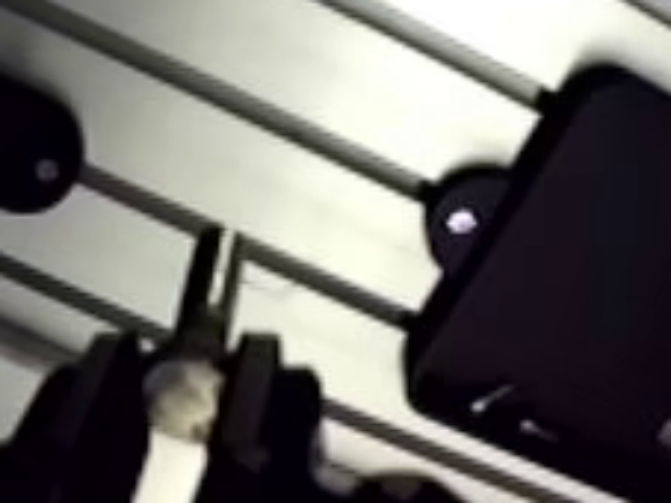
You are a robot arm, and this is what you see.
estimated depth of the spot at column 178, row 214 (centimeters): 42
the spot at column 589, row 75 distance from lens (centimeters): 38
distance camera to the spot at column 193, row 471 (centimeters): 45
